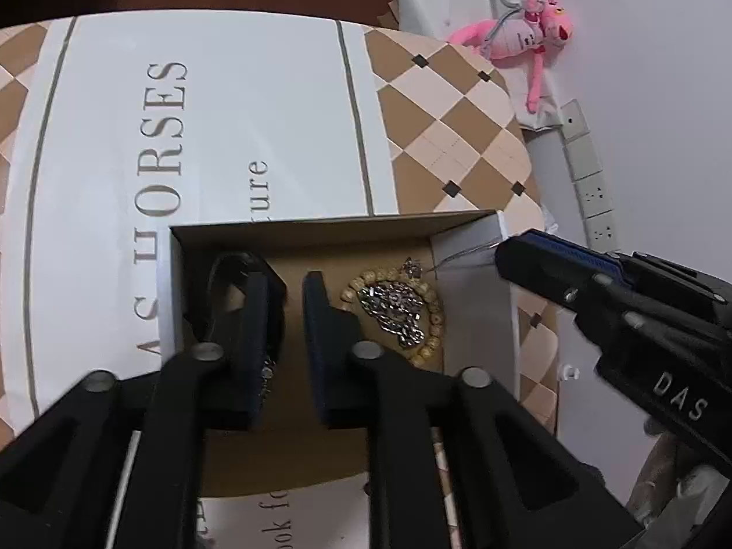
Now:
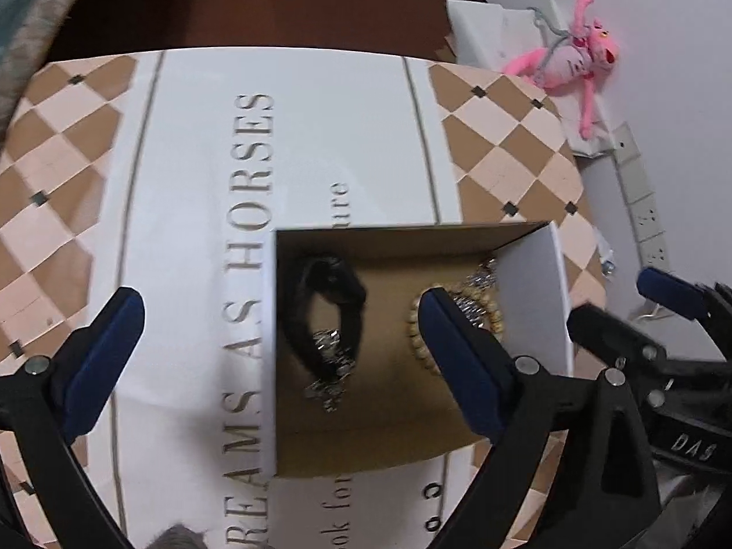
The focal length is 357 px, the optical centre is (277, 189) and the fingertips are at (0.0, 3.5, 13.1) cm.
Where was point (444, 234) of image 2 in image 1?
[370, 225]
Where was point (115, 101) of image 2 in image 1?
[22, 77]
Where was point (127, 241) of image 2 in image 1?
[32, 233]
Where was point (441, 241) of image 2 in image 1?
[370, 230]
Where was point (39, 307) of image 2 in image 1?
out of view
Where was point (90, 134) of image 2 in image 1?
out of view
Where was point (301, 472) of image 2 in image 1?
[225, 490]
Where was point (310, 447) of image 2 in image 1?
[235, 457]
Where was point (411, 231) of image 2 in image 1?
[329, 224]
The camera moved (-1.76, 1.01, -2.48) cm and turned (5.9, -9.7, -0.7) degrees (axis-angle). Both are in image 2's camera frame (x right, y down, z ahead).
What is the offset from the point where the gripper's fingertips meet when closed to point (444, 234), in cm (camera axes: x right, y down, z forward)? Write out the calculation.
Same point in image 1: (370, 225)
Lens distortion: too large to triangulate
Estimated depth ≈ 18.1 cm
Right of the camera ≈ 9.2 cm
Down from the camera ≈ 2.5 cm
Offset = (right, down, depth) - fingertips = (9.2, 2.5, 18.1) - (0.0, 3.5, 13.1) = (9.2, -1.0, 5.0) cm
Is that point where the fingertips would close? no
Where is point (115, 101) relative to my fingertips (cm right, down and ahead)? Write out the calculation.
Same point in image 1: (22, 77)
Lens distortion: too large to triangulate
Estimated depth ≈ 27.6 cm
Right of the camera ≈ -13.9 cm
Down from the camera ≈ -7.5 cm
Offset = (right, down, depth) - fingertips = (-13.9, -7.5, 27.6) - (0.0, 3.5, 13.1) = (-13.9, -11.0, 14.5) cm
Is that point where the fingertips would close? no
